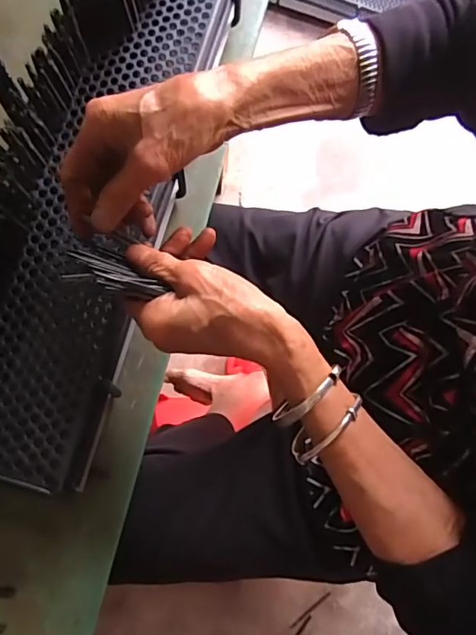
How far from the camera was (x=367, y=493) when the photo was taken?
11.50 inches

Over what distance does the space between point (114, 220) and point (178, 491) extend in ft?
0.914

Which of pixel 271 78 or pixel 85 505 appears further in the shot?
pixel 85 505

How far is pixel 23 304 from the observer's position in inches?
14.76

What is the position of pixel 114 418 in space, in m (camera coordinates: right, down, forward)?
(-0.118, 0.097, 0.431)

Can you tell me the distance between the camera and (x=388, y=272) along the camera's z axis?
0.445 meters

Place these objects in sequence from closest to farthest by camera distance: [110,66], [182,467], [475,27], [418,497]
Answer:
[418,497] < [475,27] < [110,66] < [182,467]

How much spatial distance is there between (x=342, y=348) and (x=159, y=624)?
2.651 ft

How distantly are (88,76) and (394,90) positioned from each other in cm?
26.6

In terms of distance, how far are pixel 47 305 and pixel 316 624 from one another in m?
0.901

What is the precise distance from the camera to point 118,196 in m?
0.316

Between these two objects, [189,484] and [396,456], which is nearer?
[396,456]

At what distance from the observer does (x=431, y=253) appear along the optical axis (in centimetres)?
41.8

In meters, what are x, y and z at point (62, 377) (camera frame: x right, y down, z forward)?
(-0.142, 0.049, 0.362)

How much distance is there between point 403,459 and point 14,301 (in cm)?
31.7

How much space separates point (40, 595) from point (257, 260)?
411 millimetres

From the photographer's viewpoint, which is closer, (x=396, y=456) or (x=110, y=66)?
(x=396, y=456)

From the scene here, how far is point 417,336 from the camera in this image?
1.208 feet

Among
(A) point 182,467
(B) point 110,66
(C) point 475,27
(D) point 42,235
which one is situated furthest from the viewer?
(A) point 182,467

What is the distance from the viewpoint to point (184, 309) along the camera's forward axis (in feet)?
0.968

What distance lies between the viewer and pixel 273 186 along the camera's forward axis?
1.183 metres

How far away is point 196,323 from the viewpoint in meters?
0.293

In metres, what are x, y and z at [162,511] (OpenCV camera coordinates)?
(-0.077, 0.194, 0.454)
